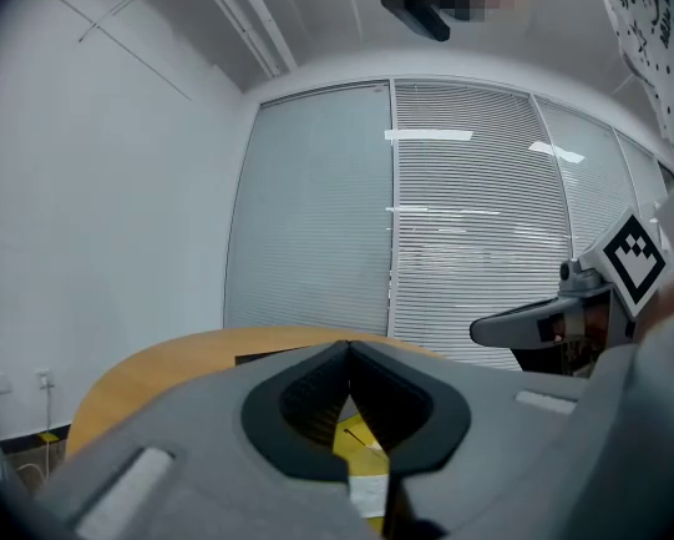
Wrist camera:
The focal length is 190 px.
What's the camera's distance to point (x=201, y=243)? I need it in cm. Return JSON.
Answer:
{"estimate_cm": 116.1}
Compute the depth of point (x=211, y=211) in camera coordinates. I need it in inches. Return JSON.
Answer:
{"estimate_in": 47.6}
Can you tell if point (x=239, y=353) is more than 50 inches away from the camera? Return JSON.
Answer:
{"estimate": false}
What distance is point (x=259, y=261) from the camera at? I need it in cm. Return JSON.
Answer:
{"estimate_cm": 118.4}
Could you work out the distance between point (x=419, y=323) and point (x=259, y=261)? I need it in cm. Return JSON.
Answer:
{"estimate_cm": 102.0}
